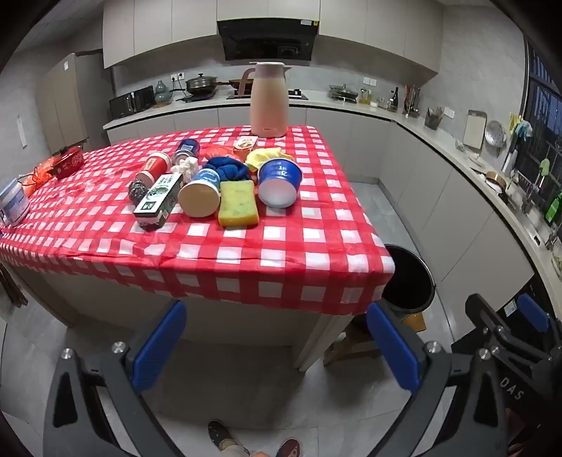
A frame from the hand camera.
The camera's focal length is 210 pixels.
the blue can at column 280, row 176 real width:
7.1 cm.
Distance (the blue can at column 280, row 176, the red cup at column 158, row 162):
30.7 cm.
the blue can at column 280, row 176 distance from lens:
33.9 cm.
